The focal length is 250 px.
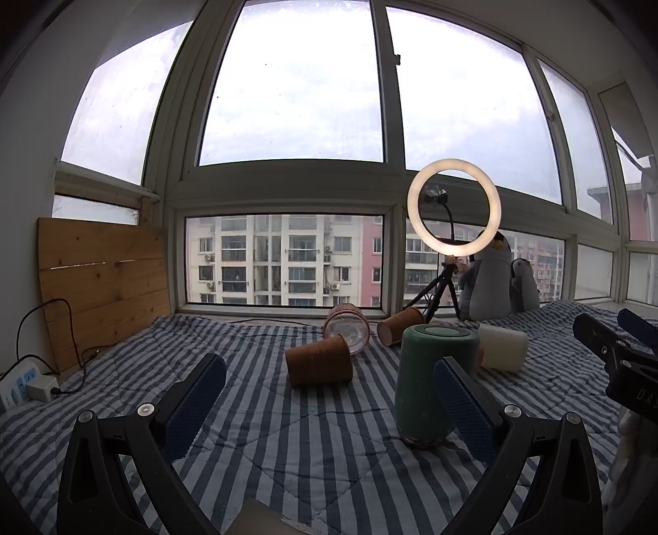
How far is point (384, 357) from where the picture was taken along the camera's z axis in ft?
1.44

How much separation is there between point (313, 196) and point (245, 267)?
0.30 meters

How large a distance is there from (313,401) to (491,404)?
0.27 meters

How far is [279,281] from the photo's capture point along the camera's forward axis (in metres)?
0.77

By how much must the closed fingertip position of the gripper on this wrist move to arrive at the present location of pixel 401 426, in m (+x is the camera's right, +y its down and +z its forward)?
(0.071, 0.112, 0.086)

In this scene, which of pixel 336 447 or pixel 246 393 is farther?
pixel 246 393

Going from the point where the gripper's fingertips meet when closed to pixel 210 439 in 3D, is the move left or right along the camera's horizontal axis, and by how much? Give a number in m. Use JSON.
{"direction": "left", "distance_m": 0.123}

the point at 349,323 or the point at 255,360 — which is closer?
the point at 255,360

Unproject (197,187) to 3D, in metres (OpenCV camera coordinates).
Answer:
(-0.403, -0.280, 0.655)

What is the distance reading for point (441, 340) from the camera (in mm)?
191

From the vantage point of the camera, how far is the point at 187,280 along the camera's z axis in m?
0.75

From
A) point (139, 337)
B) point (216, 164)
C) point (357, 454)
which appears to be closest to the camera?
point (357, 454)

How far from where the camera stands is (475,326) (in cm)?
58.0

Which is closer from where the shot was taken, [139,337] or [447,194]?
[139,337]

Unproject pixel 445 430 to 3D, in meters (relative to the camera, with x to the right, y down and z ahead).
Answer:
(0.110, 0.143, 0.193)

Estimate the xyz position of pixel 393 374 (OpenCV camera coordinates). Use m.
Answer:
(0.100, 0.149, 0.373)

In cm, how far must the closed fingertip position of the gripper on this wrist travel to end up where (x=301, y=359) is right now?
20.8

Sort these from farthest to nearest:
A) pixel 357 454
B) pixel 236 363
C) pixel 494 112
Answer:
pixel 494 112 → pixel 236 363 → pixel 357 454

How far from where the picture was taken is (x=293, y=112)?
26.09 inches

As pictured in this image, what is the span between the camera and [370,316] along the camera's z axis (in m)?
0.73

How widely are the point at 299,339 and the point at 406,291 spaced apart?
40.5 centimetres

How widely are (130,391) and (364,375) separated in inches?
13.89

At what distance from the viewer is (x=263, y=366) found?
39.4 centimetres

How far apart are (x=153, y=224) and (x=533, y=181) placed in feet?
4.68

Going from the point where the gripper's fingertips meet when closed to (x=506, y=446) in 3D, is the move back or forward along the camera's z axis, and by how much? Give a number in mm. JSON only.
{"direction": "back", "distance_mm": 84}

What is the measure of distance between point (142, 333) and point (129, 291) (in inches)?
4.80

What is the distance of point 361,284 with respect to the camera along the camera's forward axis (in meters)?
0.78
